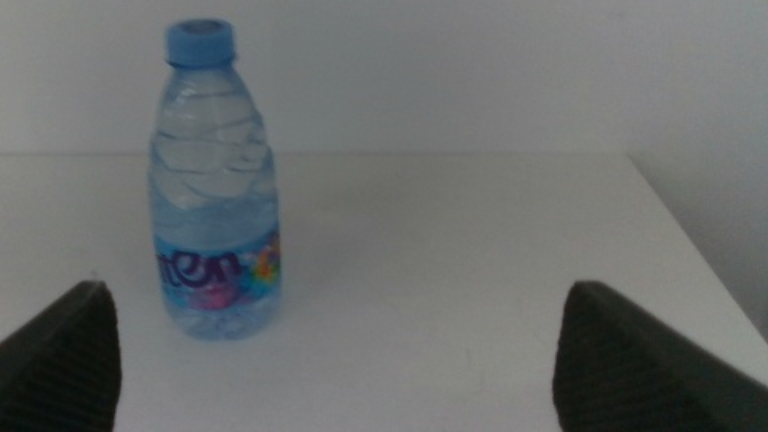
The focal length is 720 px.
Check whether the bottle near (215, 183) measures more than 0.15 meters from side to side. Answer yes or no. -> no
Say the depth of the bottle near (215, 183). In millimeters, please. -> The bottle near (215, 183) sits about 344 millimeters away.
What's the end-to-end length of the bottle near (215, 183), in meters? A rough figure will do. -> I'd put the bottle near (215, 183) at 0.16 meters.
